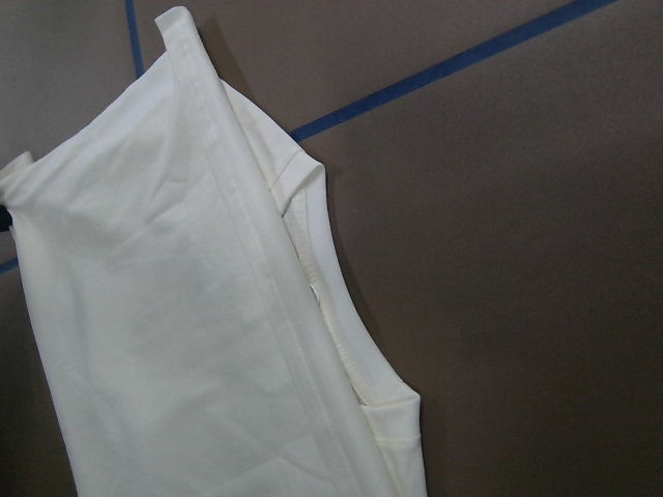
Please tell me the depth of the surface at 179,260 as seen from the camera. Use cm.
Roughly 38.4 centimetres from the viewpoint.
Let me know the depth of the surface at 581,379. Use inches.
Somewhere near 9.9 inches.
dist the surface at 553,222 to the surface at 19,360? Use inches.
My estimate is 19.9 inches.
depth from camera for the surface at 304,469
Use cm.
The depth is 32.1 centimetres.
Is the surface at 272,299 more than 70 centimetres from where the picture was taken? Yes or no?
no
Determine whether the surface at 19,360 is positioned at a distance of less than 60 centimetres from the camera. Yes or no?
yes
